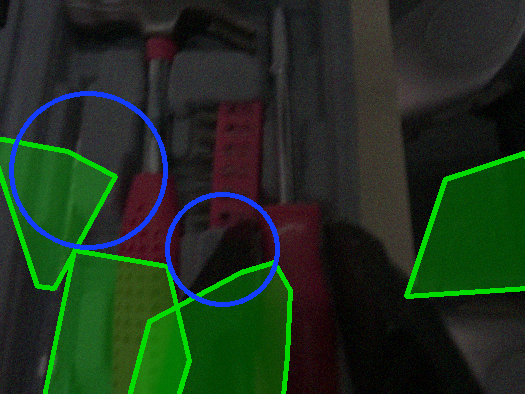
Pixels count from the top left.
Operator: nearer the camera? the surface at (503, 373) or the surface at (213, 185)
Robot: The closer one is the surface at (213, 185).
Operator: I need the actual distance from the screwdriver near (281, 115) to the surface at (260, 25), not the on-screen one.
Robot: Around 4.5 cm, point to point.
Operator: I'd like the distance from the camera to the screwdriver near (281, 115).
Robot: 11.5 cm.
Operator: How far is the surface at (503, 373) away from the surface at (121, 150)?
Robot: Estimated: 24.1 cm.
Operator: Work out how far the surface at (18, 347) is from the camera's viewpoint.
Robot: The surface at (18, 347) sits about 10.2 cm away.
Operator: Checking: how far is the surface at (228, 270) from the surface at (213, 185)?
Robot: Roughly 4.5 cm.
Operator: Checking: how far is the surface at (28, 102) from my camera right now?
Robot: That's 11.4 cm.
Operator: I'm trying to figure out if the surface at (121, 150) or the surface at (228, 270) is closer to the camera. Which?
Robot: It looks like the surface at (228, 270) is nearer.
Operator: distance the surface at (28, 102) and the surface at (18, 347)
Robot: That's roughly 8.2 cm.
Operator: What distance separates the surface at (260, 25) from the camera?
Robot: The depth is 13.1 cm.
